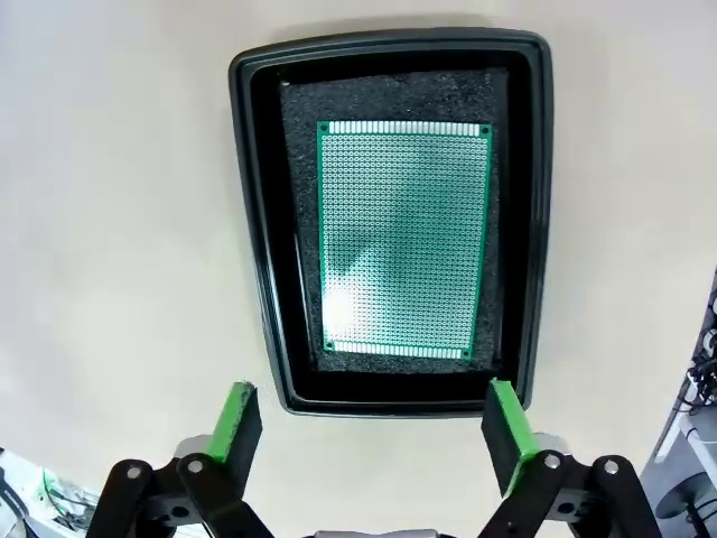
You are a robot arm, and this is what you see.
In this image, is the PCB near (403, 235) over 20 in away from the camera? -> No
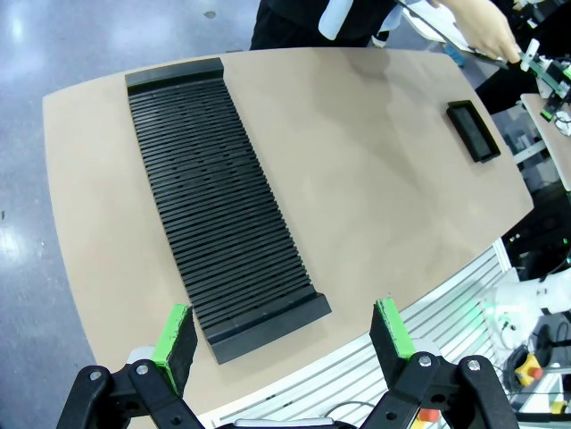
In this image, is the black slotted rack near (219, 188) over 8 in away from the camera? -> Yes
